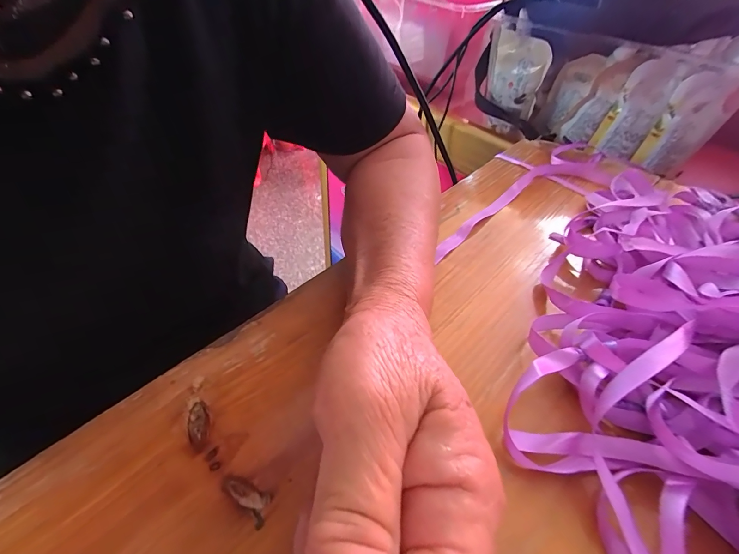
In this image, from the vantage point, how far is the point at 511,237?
35.7 cm

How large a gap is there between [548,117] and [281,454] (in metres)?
0.516

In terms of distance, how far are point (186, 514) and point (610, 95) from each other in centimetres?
54.3

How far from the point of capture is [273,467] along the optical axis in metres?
0.164

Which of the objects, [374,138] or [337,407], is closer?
[337,407]

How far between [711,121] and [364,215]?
420mm

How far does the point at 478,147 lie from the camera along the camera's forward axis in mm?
490

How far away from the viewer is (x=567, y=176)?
1.206 ft

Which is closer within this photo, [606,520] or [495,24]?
[606,520]

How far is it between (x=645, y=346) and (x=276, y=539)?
0.205 m

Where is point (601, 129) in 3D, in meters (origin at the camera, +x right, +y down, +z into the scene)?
(0.285, -0.181, 0.436)

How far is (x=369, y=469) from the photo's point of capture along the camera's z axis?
88mm

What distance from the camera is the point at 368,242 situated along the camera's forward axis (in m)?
0.211

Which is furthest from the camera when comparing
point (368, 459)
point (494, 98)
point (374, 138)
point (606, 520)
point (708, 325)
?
point (494, 98)

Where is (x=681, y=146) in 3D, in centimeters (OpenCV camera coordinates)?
(34.6, -14.5, 39.5)

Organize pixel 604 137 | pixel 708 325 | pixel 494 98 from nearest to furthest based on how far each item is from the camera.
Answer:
1. pixel 708 325
2. pixel 604 137
3. pixel 494 98

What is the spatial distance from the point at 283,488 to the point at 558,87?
52.6 centimetres

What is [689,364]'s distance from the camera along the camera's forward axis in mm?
181

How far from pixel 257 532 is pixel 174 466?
0.050 m

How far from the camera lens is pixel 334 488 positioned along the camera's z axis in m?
0.087

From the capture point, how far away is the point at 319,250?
52.33 inches

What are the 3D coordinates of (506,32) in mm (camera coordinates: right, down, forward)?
(175, -313, 455)

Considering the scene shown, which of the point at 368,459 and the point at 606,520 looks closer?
the point at 368,459
